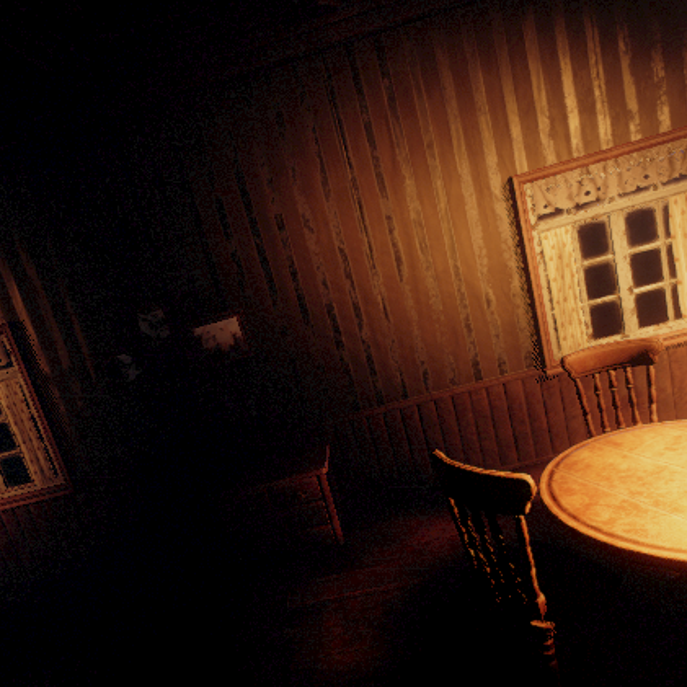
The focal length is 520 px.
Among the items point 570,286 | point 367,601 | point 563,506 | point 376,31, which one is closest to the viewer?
point 563,506

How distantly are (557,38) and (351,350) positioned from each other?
2.85 metres

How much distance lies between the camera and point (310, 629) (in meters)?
3.18

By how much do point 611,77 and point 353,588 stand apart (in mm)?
4307

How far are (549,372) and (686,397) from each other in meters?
1.25

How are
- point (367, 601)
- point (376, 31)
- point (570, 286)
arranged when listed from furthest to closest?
point (570, 286) > point (376, 31) > point (367, 601)

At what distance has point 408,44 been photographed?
4.32 metres

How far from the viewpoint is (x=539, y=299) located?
14.7 feet

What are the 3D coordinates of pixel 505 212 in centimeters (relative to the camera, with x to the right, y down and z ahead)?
(132, -105, 449)

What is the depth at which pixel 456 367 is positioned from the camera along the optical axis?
466 centimetres

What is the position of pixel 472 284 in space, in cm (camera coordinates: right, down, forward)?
(108, -48, 456)

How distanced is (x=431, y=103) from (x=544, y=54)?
902mm

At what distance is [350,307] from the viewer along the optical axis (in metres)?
4.59

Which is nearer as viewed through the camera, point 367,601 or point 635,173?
point 367,601

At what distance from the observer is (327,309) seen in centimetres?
459

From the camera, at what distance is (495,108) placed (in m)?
4.38

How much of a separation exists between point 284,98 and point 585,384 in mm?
3465

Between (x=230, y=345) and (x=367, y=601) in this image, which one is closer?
(x=367, y=601)

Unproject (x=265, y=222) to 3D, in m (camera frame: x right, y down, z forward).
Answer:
(-0.67, -0.99, 4.50)

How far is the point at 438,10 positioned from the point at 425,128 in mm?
789

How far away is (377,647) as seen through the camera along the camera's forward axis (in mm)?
2886

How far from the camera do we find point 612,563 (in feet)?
10.3

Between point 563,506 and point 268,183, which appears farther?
point 268,183
